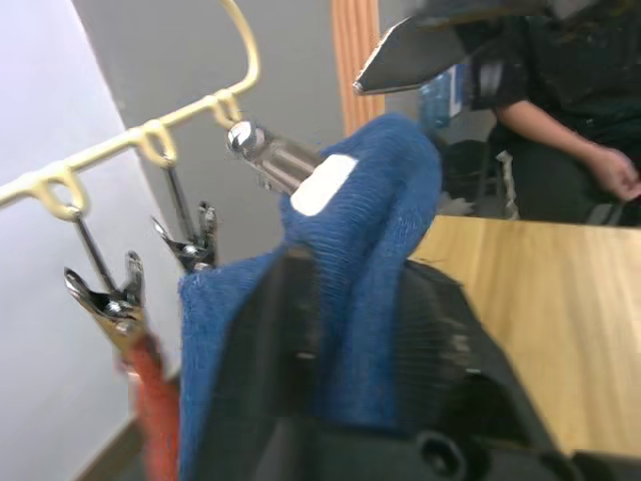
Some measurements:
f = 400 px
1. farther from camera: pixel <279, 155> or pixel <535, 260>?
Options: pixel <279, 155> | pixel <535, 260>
pixel <535, 260>
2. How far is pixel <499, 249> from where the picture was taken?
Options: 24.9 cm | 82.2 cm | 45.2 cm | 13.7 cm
45.2 cm
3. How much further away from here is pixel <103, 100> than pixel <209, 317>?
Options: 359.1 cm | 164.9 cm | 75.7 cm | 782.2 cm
75.7 cm
